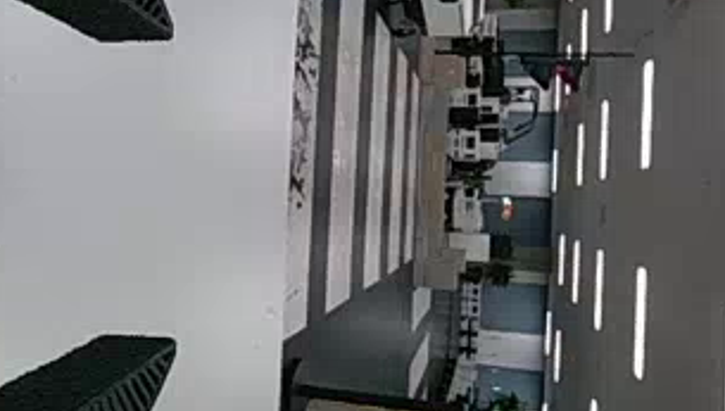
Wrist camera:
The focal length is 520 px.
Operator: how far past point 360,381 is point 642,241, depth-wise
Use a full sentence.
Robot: Seen from the camera, point 642,241 lies further off than point 360,381 by about 1.75m.
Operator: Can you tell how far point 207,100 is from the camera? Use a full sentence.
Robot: The camera depth at point 207,100 is 0.45m.
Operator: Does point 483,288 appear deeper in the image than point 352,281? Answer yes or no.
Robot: Yes.
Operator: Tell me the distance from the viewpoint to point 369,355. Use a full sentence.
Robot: Seen from the camera, point 369,355 lies at a depth of 4.46m.
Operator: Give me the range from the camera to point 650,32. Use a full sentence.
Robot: The camera is separated from point 650,32 by 5.90m.
